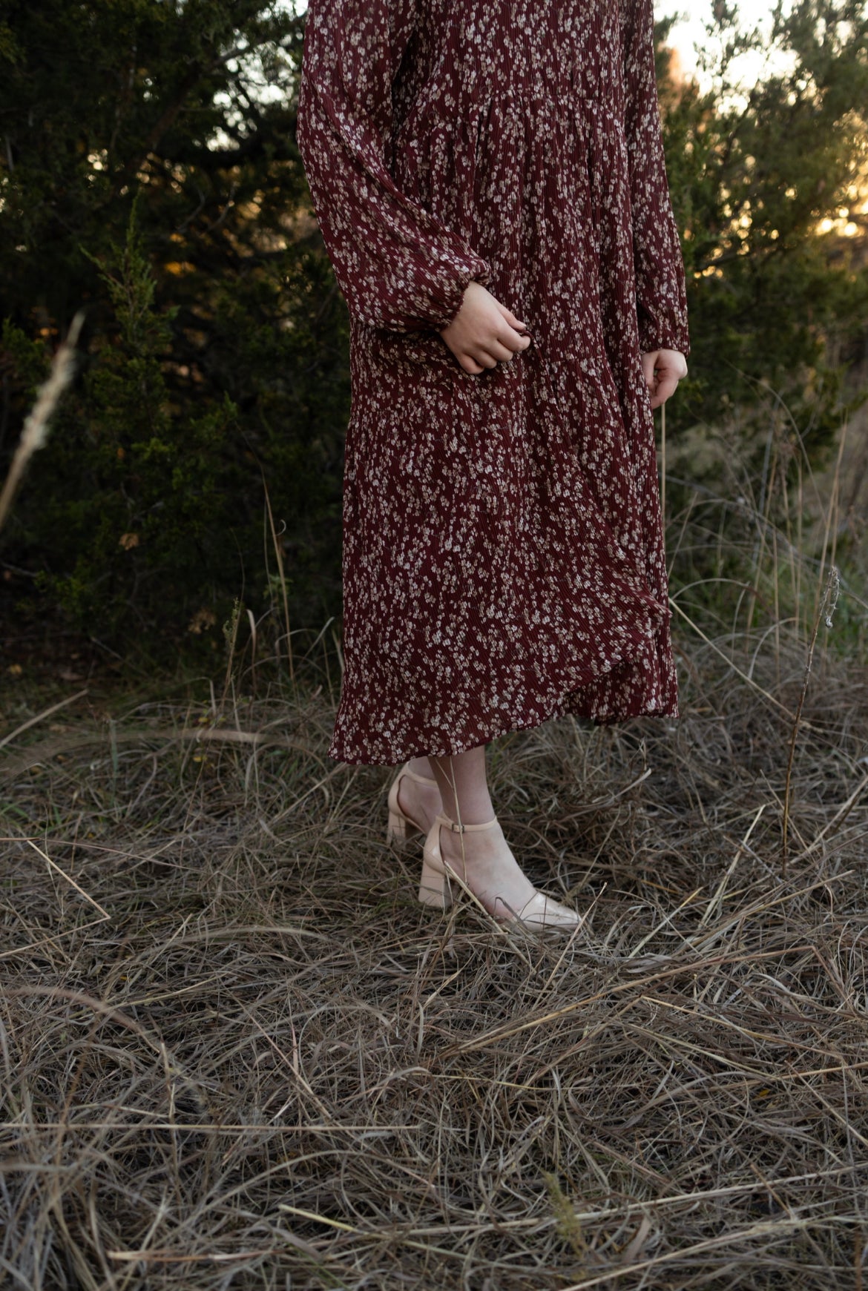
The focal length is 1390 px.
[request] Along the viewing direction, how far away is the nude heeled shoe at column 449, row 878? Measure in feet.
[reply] 5.7
